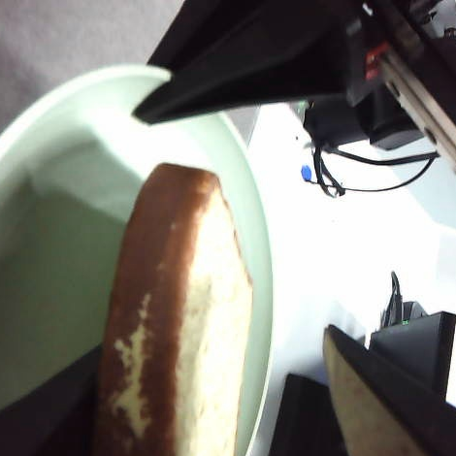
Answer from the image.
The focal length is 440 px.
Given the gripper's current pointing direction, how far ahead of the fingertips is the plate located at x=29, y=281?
0.8 inches.
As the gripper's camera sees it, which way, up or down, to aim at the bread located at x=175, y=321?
Up.
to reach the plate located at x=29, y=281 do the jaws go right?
No.
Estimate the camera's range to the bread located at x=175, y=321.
3.2 inches.
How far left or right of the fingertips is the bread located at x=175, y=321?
0.4 inches left.
